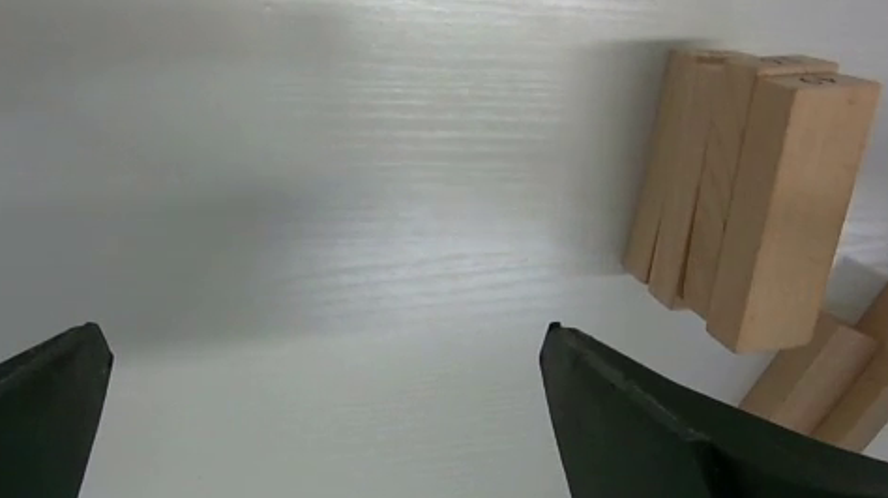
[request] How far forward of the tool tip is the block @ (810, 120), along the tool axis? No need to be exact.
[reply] 6cm or so.
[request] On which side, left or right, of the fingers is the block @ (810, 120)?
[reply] Should be right.
